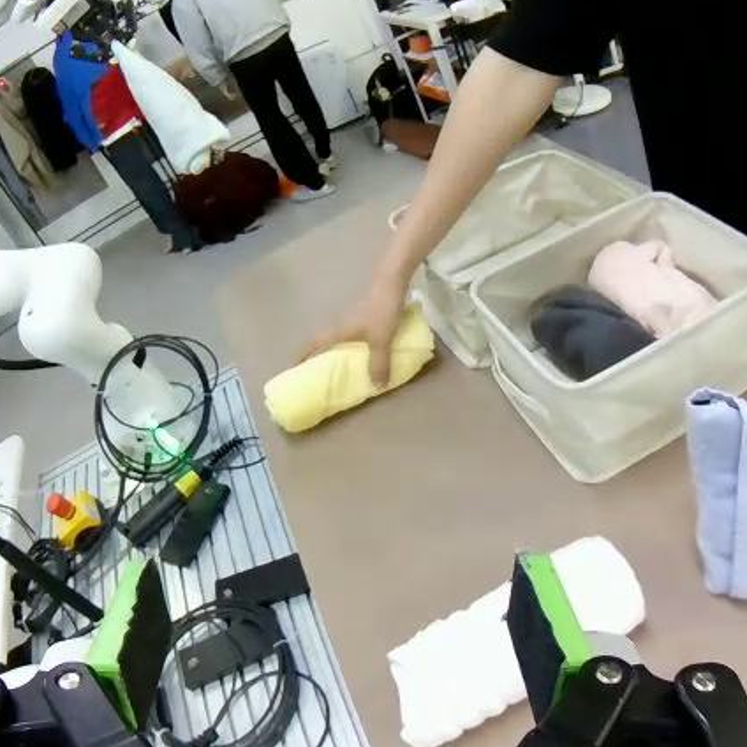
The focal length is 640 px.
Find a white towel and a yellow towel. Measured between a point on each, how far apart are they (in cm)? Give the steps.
White towel: pixel (199, 129), depth ≈ 84.2 cm
Yellow towel: pixel (330, 384), depth ≈ 77.4 cm
Difference in the image plane ≈ 40.8 cm
Depth difference = 84.2 - 77.4 = 6.8 cm
Straight-line distance = √(difference in the image plane² + depth difference²) = √(40.8² + 6.8²) = 41.4 cm
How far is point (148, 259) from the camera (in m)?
3.883
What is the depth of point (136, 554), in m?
0.985
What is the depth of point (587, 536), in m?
0.567
